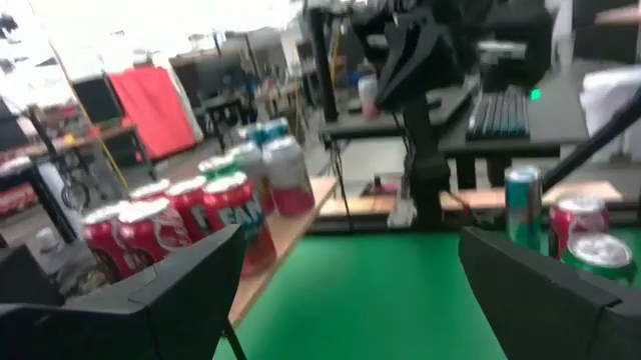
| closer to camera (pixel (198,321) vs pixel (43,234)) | Pixel (198,321) |
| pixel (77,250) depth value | 2.8 metres |
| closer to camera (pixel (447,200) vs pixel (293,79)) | Pixel (447,200) |
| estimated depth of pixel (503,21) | 0.2 metres |
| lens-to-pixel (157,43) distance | 4.5 metres |
